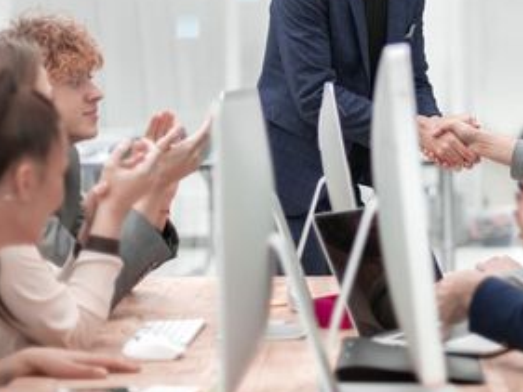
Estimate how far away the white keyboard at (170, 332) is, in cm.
225.0
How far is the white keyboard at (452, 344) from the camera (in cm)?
200.0
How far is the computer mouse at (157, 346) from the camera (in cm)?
203.1
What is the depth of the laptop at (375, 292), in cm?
201.4
